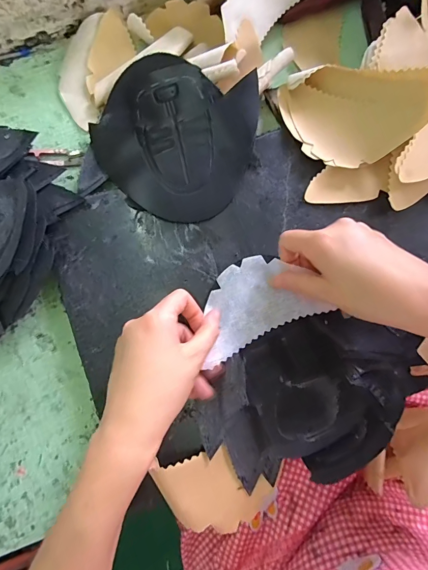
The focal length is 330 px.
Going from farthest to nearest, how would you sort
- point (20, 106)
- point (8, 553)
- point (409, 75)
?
point (20, 106) → point (8, 553) → point (409, 75)

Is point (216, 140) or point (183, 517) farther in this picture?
point (216, 140)

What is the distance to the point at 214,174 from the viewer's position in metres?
0.34

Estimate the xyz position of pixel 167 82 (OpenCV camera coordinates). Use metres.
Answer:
(-0.051, -0.222, 0.350)

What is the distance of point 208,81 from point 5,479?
1.468 feet

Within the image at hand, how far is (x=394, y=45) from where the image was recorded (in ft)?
1.02

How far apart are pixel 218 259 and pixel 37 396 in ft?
0.74

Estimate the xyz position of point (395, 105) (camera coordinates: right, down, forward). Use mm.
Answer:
(177, -175, 306)

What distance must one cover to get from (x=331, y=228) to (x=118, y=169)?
230 millimetres

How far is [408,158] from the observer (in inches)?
11.86

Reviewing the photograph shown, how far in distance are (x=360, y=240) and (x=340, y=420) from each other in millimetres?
148

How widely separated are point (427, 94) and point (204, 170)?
0.718ft

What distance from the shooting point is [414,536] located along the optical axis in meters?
0.35

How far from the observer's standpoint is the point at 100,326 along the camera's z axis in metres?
0.33

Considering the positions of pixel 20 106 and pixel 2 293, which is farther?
pixel 20 106

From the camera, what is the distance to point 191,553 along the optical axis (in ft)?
1.36

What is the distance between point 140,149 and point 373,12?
0.32m

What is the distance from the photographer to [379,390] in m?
0.30

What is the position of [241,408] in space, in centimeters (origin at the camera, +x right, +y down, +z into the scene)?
(2.5, 11.0, 30.6)

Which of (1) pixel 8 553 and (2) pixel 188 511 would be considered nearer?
(2) pixel 188 511

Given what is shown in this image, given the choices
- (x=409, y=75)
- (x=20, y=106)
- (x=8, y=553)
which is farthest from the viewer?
(x=20, y=106)

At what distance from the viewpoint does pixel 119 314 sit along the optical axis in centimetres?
32.9

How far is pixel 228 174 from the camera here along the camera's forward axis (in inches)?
13.31
